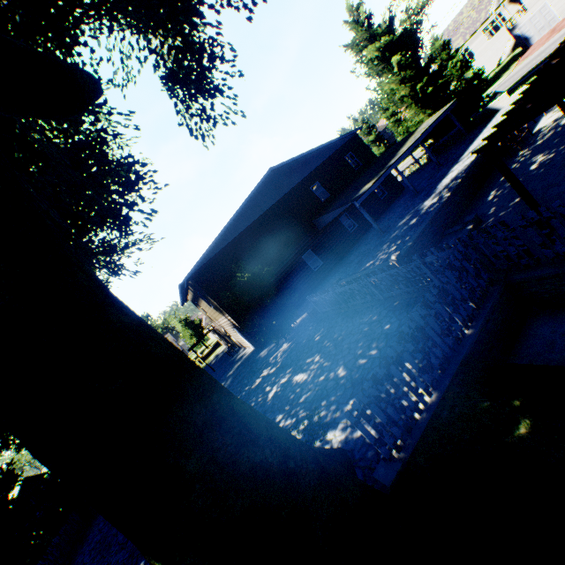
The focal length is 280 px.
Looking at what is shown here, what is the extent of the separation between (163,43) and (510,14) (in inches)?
2115

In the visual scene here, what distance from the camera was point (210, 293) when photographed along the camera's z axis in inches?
752

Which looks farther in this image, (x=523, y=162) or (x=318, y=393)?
(x=523, y=162)

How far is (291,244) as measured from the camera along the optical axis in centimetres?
2181

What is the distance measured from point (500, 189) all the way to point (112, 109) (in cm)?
1790

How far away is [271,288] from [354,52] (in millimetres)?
24294

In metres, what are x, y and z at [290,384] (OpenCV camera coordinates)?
(0.29, 3.98, 11.02)

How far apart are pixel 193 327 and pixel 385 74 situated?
38.4m

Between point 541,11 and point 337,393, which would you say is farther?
point 541,11

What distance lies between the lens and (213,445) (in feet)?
8.87

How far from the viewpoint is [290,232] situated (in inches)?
866

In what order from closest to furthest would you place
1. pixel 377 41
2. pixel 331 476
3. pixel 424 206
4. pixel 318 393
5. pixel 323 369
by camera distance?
1. pixel 331 476
2. pixel 318 393
3. pixel 323 369
4. pixel 424 206
5. pixel 377 41

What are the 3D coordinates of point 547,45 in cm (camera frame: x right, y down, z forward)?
(2792, -2495, 2973)

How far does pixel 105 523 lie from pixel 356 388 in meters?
17.2

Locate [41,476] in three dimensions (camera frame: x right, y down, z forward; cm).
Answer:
(-4465, 3597, 5244)

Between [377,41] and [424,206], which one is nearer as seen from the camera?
[424,206]

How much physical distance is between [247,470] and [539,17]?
57137 mm

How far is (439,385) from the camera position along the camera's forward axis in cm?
538

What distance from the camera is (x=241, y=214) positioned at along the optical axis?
2098 cm

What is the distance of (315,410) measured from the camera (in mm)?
8094

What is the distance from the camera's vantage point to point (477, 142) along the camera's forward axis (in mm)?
19281

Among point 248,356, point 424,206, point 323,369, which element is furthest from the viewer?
point 248,356

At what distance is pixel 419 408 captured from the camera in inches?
203
